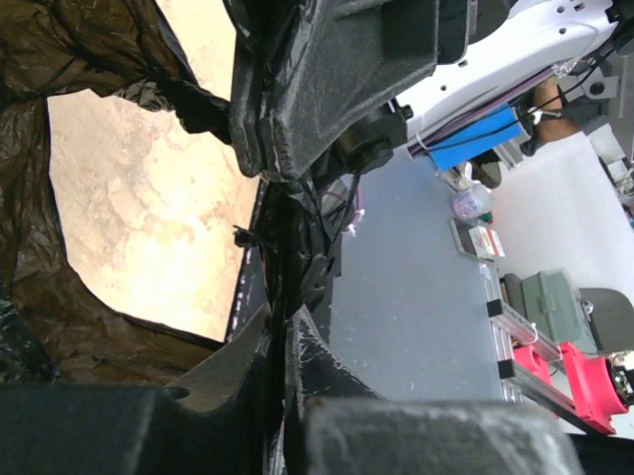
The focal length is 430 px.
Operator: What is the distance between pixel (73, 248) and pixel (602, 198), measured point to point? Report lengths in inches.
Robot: 120.7 inches
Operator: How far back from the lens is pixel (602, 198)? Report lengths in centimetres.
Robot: 266.0 centimetres
